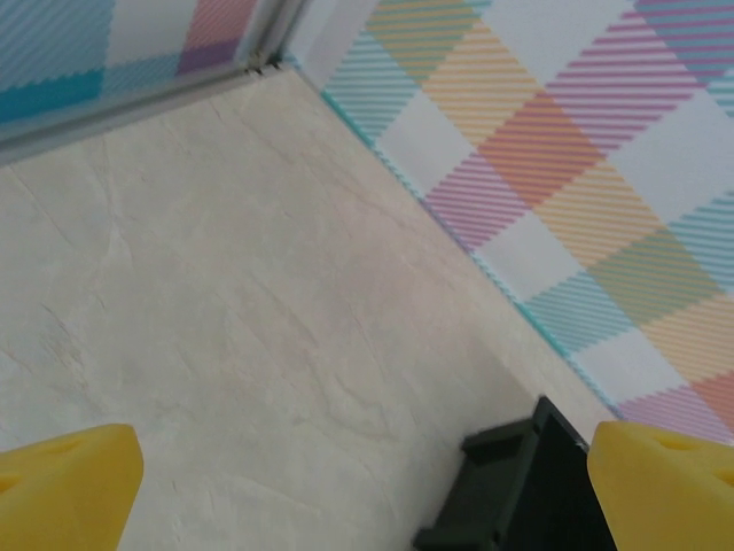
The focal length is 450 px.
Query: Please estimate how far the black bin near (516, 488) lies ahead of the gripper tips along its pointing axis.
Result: 13.4 centimeters
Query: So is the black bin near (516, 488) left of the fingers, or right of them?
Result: Right
